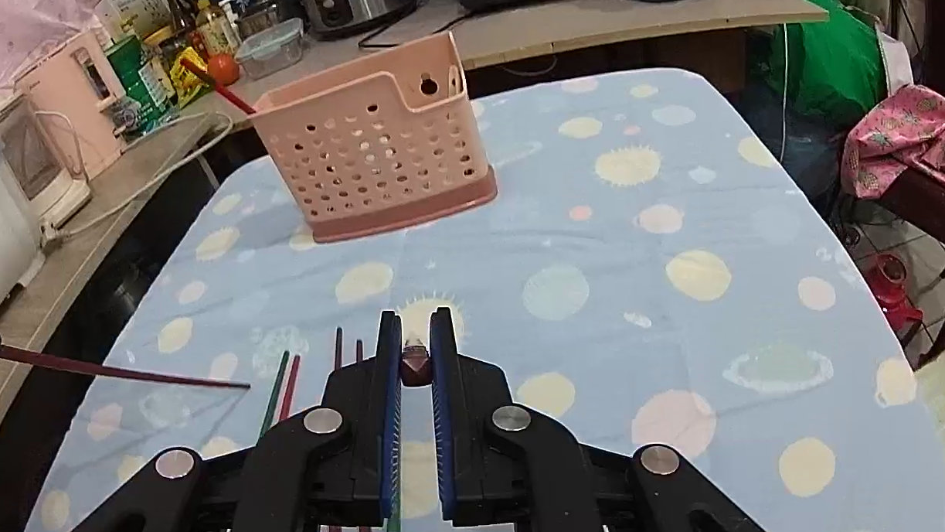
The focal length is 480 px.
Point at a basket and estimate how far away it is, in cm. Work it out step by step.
Position in the image: (376, 144)
Opposite edges: (281, 175), (473, 114)
Size in the image = √((473 − 281)² + (175 − 114)²) = 201 px
True size ≈ 18.1 cm
Distance from the camera = focal length × true size ÷ size in the image = 480 × 18.1 ÷ 201 = 43.2 cm
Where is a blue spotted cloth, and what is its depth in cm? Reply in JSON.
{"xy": [651, 284], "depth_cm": 29.8}
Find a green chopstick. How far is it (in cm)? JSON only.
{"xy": [273, 399], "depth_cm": 32.3}
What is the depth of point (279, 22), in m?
1.104
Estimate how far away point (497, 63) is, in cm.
66.3
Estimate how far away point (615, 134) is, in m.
0.454
